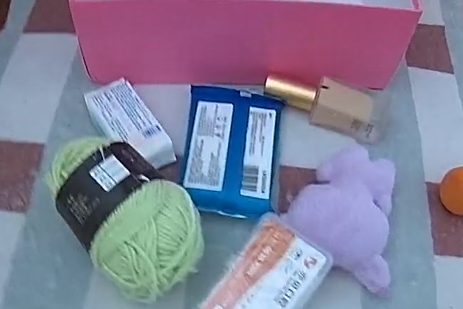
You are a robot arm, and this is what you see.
Prompt: Were this image turned on its side clockwise, would the green yarn ball @ column 149, row 244 be shown above or below the blue packet @ column 228, row 167?
Response: above

Prompt: Suppose a sheet of paper hides the photo's left half. Would most of the green yarn ball @ column 149, row 244 be hidden?
Response: yes

